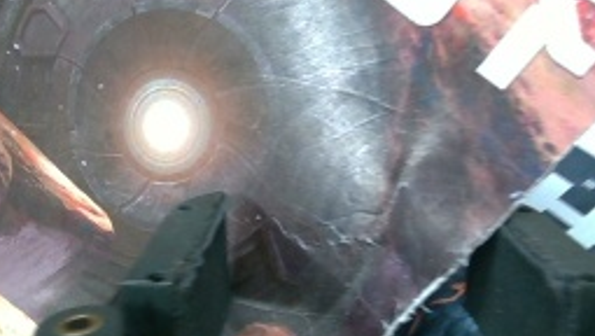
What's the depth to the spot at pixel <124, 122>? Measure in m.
0.106

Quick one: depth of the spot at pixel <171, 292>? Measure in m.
0.068

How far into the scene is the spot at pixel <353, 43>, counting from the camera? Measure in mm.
92

